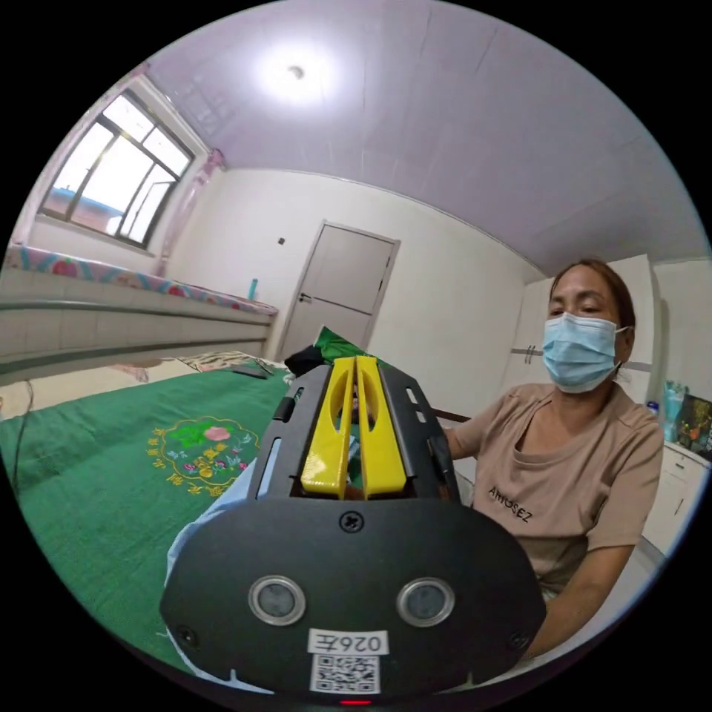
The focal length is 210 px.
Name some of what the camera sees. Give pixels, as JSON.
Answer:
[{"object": "light blue pants", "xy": [214, 512]}, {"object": "green blanket", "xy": [111, 475]}]

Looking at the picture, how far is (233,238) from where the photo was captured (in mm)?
2575

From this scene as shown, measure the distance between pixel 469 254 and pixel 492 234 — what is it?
0.723 metres

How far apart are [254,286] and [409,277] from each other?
2220 millimetres

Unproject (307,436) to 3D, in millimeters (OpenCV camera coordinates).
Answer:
(-20, 28, 77)

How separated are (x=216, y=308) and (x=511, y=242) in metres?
4.378

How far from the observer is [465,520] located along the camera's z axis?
0.044m

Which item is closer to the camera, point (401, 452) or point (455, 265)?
point (401, 452)

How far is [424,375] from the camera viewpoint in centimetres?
300.4

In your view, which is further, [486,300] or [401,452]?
[486,300]

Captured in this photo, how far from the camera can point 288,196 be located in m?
2.588

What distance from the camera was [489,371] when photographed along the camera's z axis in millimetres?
3031

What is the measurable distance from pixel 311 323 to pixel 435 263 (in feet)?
6.736

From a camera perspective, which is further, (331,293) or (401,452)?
(331,293)

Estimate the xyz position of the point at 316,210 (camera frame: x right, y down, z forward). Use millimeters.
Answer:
(-653, -2340, 2665)

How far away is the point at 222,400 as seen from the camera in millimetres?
624

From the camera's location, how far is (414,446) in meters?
0.073

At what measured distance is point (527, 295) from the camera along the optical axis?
279.8cm
